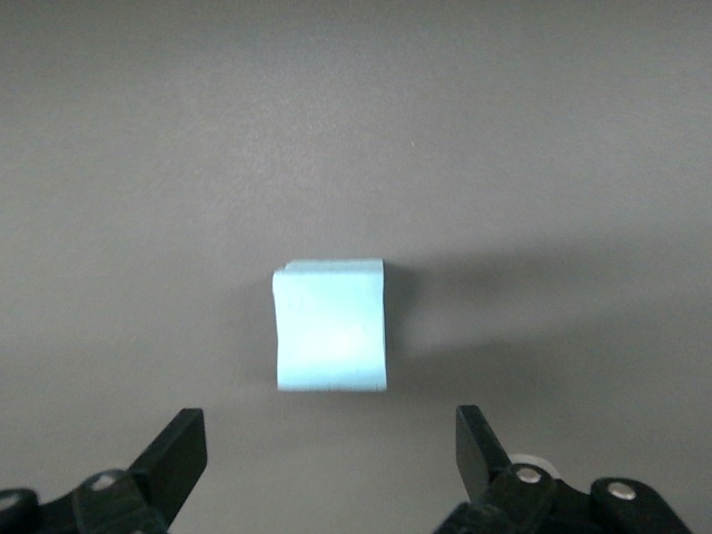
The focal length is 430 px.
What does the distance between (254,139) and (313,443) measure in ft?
0.67

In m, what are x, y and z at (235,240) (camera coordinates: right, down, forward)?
(-0.080, -0.020, 0.277)

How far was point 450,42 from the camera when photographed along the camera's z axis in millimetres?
254

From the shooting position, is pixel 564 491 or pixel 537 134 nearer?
pixel 564 491

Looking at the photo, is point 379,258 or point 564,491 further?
point 379,258

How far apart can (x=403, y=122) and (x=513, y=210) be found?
86 millimetres

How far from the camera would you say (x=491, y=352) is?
27.7 cm

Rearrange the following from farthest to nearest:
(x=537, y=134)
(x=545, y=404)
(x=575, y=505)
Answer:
(x=545, y=404)
(x=537, y=134)
(x=575, y=505)

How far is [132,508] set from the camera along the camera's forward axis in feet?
0.29

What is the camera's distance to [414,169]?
265 millimetres

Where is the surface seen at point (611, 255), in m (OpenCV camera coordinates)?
(0.156, -0.010, 0.266)

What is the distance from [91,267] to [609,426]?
0.36 meters

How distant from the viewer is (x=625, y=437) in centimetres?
28.0

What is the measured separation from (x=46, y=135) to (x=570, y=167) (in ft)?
1.08

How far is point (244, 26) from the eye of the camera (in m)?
0.26

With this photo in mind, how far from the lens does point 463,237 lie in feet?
0.88

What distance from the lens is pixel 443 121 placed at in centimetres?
26.0

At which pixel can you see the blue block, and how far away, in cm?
[330,326], 22.7 cm
